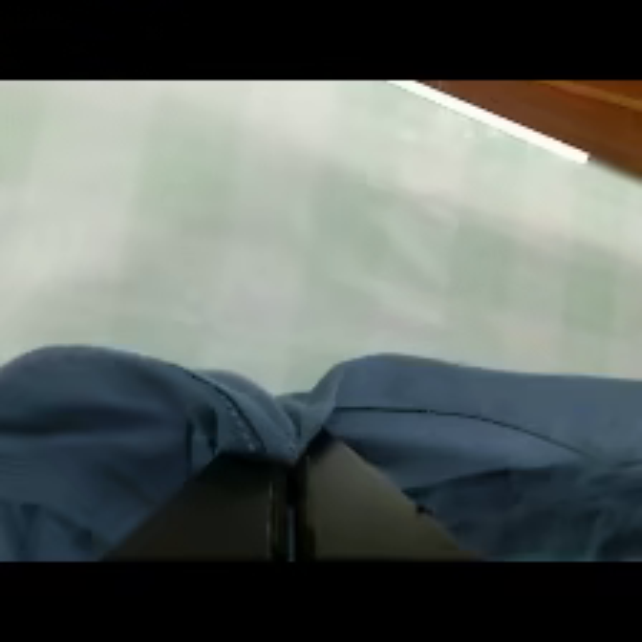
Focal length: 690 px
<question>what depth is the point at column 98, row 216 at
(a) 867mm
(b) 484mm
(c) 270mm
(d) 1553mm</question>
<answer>c</answer>
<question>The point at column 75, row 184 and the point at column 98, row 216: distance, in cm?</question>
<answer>1.5cm</answer>
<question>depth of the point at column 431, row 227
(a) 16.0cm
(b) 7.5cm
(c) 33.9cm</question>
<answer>c</answer>
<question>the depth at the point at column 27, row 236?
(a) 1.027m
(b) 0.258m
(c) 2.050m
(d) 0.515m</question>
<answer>b</answer>
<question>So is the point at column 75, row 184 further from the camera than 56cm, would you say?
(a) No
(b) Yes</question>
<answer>a</answer>
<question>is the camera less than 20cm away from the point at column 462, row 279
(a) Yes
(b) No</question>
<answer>b</answer>
